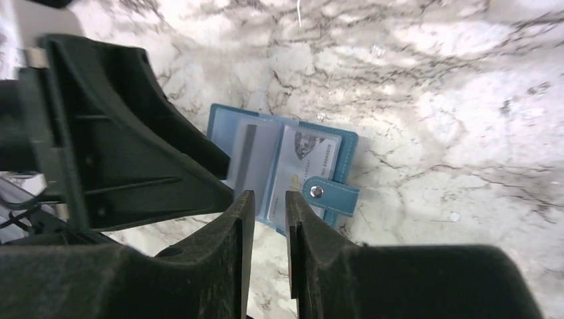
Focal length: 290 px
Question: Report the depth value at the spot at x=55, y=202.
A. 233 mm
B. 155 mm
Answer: B. 155 mm

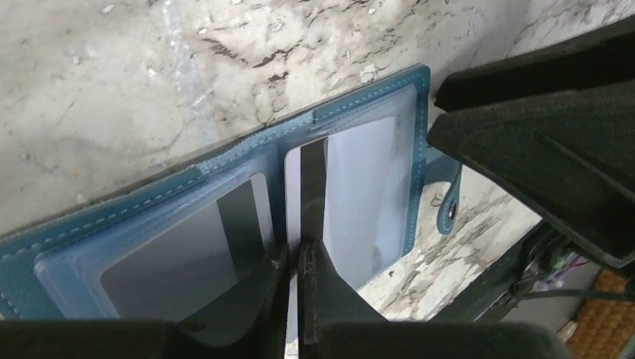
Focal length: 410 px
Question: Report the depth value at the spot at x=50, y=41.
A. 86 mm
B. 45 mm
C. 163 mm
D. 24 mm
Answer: A. 86 mm

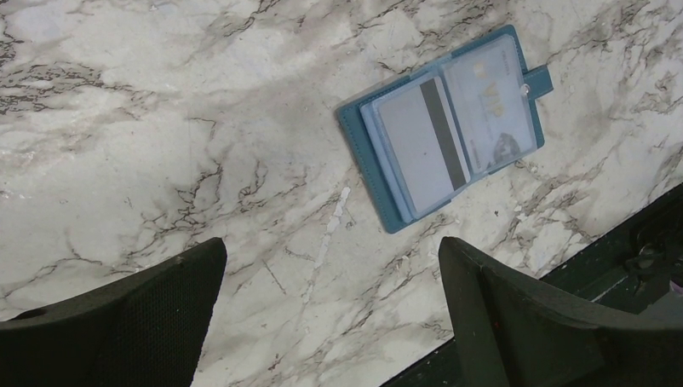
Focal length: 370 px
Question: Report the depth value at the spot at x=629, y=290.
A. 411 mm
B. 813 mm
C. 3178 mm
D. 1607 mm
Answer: A. 411 mm

